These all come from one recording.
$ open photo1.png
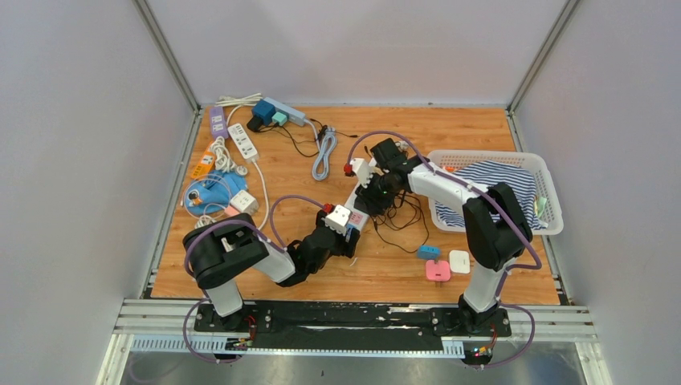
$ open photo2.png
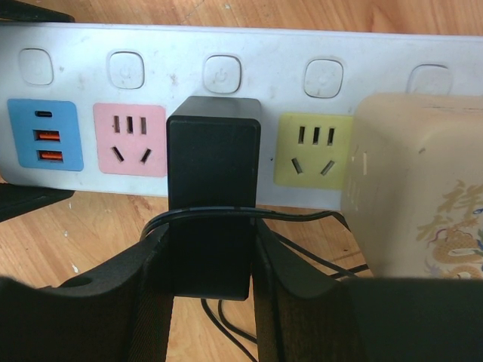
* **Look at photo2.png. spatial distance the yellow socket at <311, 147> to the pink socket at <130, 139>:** 8.3 centimeters.
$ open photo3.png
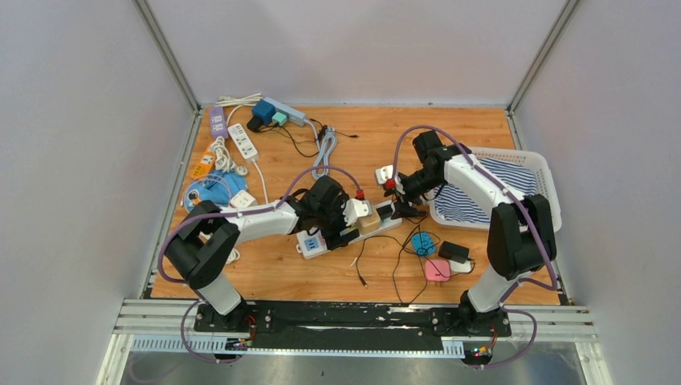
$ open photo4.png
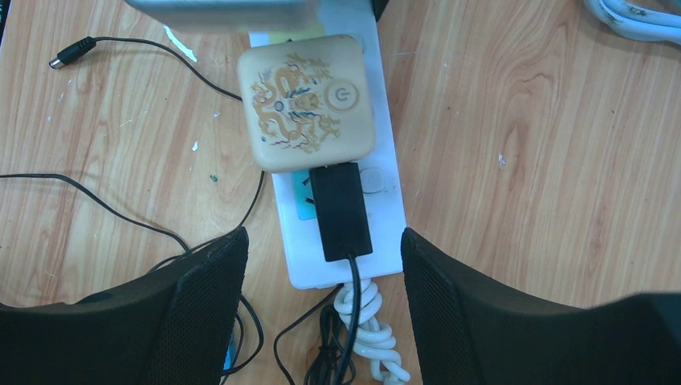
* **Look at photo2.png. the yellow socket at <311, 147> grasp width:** 3.1 centimeters.
